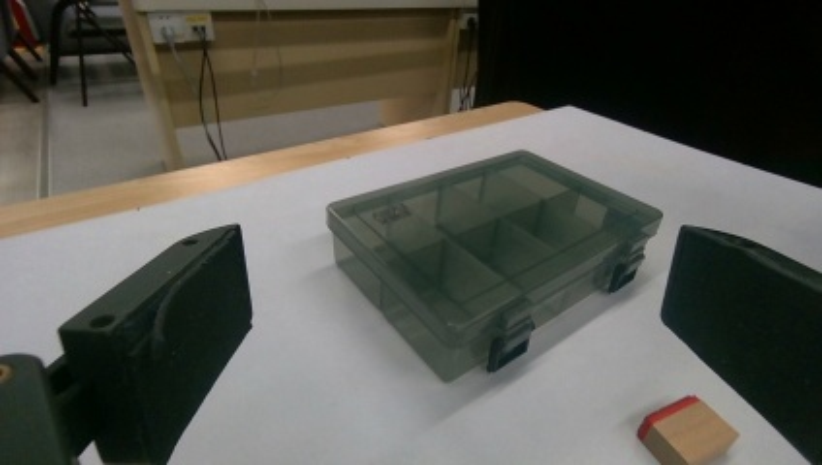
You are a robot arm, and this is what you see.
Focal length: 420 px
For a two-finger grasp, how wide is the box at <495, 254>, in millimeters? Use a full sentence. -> The real width of the box at <495, 254> is roughly 210 millimeters.
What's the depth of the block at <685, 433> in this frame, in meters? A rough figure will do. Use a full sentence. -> In camera coordinates, the block at <685, 433> has a depth of 0.19 meters.
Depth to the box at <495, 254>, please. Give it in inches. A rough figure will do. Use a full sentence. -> The depth of the box at <495, 254> is 10 inches.
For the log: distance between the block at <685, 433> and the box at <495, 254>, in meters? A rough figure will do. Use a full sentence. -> The direct distance between the block at <685, 433> and the box at <495, 254> works out to 0.12 meters.
